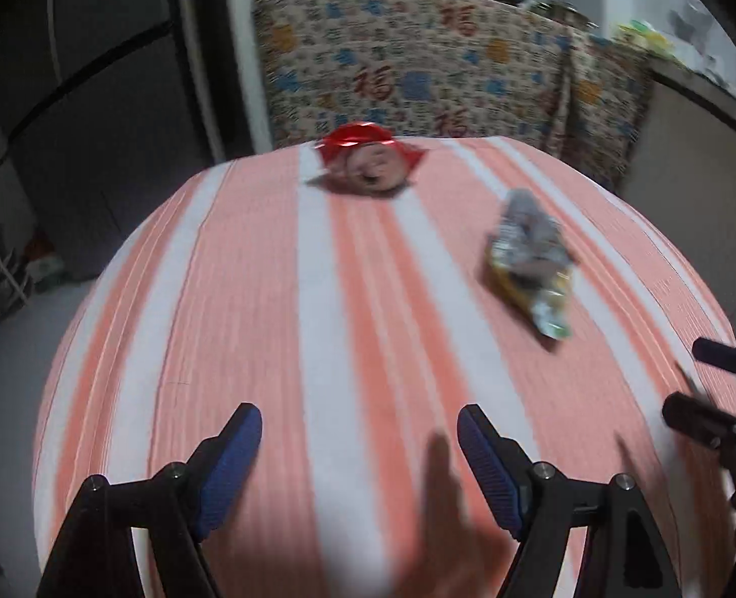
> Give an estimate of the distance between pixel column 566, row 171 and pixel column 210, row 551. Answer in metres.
Around 0.496 metres.
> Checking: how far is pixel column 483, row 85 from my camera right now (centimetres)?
Around 72.7 centimetres.
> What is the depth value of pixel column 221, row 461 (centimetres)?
Around 7.4 centimetres.
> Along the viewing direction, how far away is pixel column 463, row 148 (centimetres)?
Around 34.6 centimetres.
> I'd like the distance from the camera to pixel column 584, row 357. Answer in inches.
Around 5.8 inches.
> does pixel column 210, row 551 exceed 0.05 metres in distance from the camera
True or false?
True.
